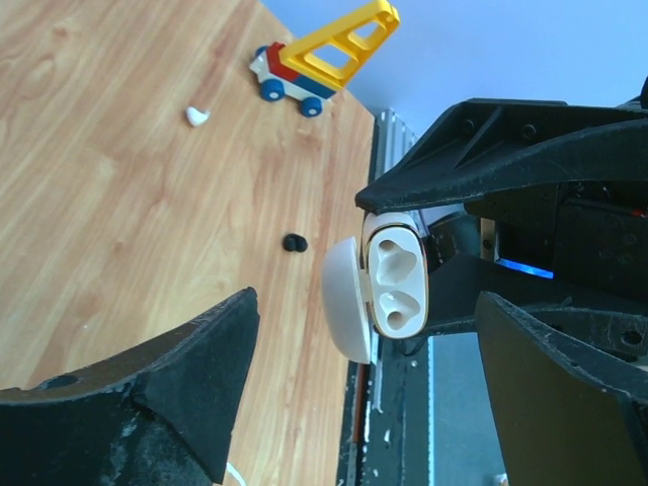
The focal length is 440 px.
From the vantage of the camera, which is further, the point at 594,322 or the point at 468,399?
the point at 468,399

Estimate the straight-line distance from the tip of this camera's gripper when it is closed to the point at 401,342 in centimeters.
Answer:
43.2

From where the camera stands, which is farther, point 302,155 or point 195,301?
point 302,155

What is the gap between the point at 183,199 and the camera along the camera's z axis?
403mm

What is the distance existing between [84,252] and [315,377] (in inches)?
9.25

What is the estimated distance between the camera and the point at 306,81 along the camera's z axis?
53.1 cm

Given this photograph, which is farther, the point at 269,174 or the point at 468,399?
the point at 468,399

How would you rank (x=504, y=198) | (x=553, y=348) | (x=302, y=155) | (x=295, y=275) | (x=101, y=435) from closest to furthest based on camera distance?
1. (x=101, y=435)
2. (x=553, y=348)
3. (x=504, y=198)
4. (x=295, y=275)
5. (x=302, y=155)

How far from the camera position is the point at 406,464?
48.8 cm

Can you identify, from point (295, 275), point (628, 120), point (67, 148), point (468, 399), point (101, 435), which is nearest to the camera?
point (101, 435)

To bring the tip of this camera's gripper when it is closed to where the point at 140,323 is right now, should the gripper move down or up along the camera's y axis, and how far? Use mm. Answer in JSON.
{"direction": "down", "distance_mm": 41}

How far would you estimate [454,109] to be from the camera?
7.72 inches

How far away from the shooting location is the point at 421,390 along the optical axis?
556mm

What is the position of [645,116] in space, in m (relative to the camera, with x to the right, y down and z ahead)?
(0.118, -0.047, 0.149)

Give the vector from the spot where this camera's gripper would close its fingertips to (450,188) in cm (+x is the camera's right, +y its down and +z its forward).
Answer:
(3.3, -3.9, 1.3)

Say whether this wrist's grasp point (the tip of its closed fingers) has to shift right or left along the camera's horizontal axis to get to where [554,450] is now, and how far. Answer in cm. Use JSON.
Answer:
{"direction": "right", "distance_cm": 3.2}

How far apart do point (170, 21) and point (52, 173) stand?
0.733ft

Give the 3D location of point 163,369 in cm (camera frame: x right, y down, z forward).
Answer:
(-3.0, 2.4, 8.5)

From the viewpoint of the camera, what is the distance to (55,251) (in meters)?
0.32

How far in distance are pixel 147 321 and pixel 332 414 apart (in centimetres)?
20.7

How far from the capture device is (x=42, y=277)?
0.30 metres

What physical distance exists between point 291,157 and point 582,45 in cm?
48.9

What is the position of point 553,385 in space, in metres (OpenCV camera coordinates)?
(0.047, 0.029, 0.084)

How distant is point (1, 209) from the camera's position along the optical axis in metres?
0.30

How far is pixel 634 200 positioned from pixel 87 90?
15.43 inches

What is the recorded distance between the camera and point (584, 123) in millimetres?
164
